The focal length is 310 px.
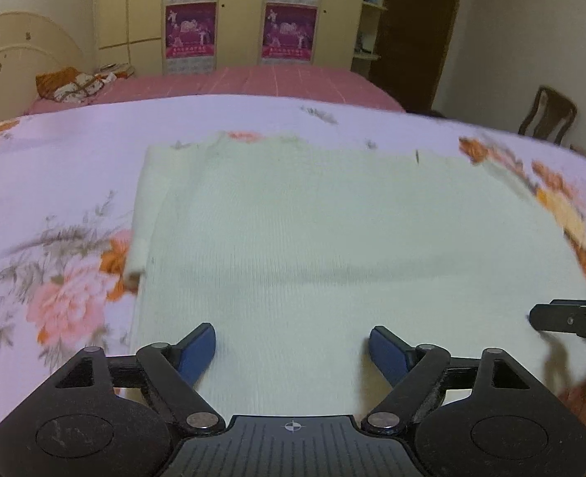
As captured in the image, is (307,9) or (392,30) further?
(392,30)

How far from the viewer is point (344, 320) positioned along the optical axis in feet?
0.55

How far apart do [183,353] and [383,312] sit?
118 mm

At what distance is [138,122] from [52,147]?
12.1cm

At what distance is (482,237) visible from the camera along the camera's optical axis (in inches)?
9.10

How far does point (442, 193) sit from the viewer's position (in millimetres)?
274

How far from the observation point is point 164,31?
1840 millimetres

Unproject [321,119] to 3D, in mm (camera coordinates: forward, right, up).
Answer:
(380, 37, 153)

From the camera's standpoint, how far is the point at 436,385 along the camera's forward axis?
0.07 m

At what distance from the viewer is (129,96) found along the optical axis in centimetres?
136.1

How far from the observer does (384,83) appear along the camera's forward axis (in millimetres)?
2850

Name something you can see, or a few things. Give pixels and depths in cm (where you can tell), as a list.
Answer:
- pale cream knit garment [334, 235]: 20.9 cm
- pink-covered bed [231, 82]: 135.6 cm
- cream headboard [12, 57]
- wooden chair [547, 111]
- floral bedsheet [45, 202]: 22.1 cm

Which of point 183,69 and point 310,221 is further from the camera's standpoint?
point 183,69

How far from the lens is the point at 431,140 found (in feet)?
1.28

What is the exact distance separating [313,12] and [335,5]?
0.19m

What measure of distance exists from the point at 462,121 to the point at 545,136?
117.2 cm

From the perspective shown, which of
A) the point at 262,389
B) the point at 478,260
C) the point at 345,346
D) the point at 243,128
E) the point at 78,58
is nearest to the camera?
the point at 262,389

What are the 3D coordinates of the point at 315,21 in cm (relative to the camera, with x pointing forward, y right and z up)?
(198.4, 17.2, 169.5)
